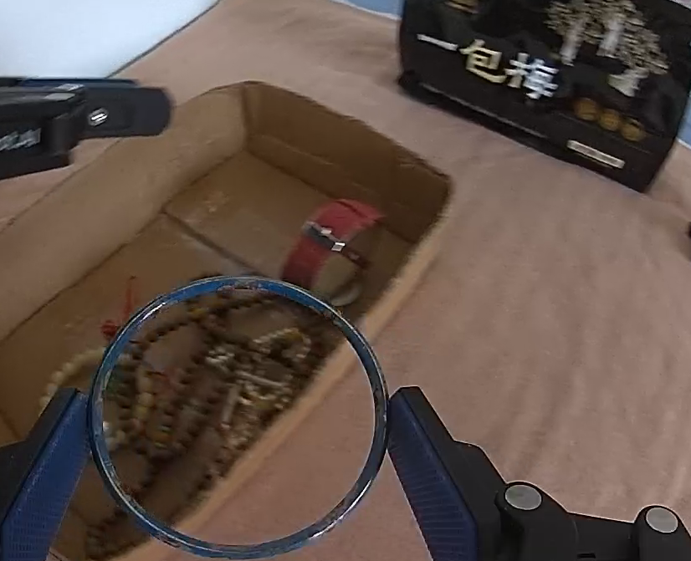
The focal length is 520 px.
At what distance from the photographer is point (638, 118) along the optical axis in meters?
0.33

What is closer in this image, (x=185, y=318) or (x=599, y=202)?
(x=185, y=318)

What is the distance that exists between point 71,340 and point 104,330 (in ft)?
0.07

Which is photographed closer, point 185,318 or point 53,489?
point 53,489

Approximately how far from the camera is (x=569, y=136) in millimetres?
366

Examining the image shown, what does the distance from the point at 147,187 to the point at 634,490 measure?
34.0 centimetres

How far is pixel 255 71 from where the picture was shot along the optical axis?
434 millimetres

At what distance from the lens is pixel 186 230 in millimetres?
310

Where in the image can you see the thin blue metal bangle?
(236, 419)

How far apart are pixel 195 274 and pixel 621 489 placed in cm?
27.3

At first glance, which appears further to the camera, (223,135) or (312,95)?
(312,95)

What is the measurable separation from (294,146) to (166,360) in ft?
0.54

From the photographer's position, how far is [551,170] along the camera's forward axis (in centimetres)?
37.6

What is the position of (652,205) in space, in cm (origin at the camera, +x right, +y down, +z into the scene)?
(25.5, -5.6, 36.4)

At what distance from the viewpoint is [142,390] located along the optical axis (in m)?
0.24

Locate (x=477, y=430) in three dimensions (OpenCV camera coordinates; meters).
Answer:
(0.070, 0.076, 0.251)

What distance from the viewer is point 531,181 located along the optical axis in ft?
1.21

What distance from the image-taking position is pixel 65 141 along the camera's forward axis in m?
0.10
